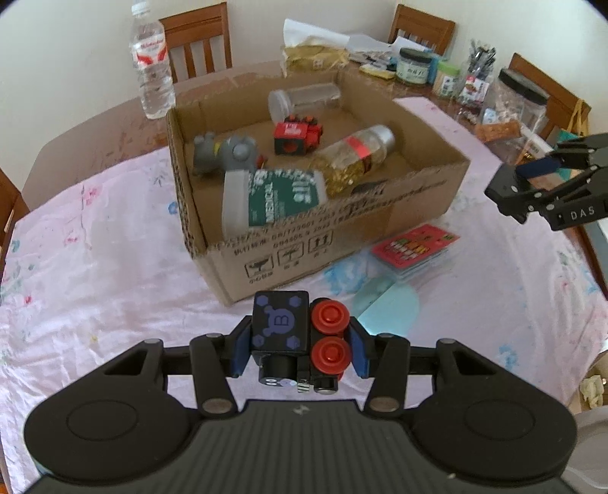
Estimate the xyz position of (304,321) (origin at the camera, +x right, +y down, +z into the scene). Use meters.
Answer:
(0.002, 0.032, 0.133)

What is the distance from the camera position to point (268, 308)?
5.37 inches

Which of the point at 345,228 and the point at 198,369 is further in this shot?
the point at 345,228

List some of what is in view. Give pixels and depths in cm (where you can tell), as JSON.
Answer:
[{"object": "gold-filled bottle", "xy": [353, 156], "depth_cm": 24.0}, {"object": "water bottle", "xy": [152, 65]}, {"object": "clear jar", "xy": [304, 99]}, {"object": "cardboard box", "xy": [304, 243], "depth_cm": 19.6}, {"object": "grey toy", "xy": [224, 152], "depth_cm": 25.2}, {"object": "red toy truck", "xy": [298, 135], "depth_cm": 28.8}]

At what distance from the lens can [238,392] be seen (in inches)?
7.21

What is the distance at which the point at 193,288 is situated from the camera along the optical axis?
0.229m

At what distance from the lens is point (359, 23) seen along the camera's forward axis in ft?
3.552

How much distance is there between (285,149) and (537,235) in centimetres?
33.6

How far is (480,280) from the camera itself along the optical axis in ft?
0.773

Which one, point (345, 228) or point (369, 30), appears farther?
point (369, 30)

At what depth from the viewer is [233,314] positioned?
0.714 ft

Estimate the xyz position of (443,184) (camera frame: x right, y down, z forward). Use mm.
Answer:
(126, -62, 222)

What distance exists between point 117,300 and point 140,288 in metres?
0.025

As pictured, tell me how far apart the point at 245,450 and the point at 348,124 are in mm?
385

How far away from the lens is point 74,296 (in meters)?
0.214

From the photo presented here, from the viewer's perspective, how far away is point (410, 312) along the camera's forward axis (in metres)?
0.203

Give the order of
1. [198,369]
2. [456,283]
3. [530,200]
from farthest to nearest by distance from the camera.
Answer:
[456,283]
[530,200]
[198,369]

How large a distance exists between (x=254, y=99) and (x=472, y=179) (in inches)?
12.09
